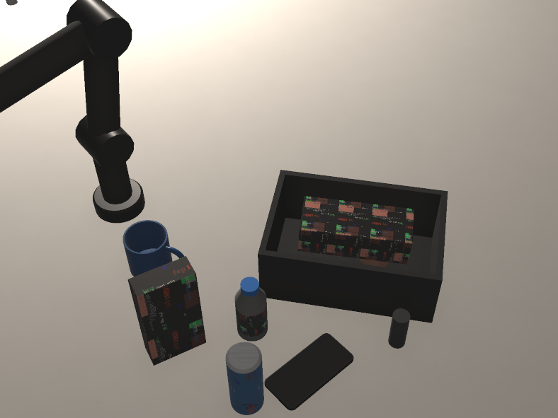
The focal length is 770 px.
Please determine whether point (221, 250) is closer to the camera than point (78, 400).
No.
which is nearer, the bottle located at (251, 310) or point (417, 160)
bottle located at (251, 310)
the cylinder located at (399, 328) further than 200 centimeters from cam
No.
What's the depth of the box located at (168, 310) in this frame? Answer in cm.
118
Tell me the distance from the viewpoint to the can located at (245, 378). Answer in cm.
111
What's the depth to point (242, 298)? Answer in cm.
122
Estimate the real-world distance between the cylinder located at (399, 328) and the box located at (168, 310). Answer in cm.
37
Could you estimate how far point (336, 246) is from the camera? Answer in cm.
133
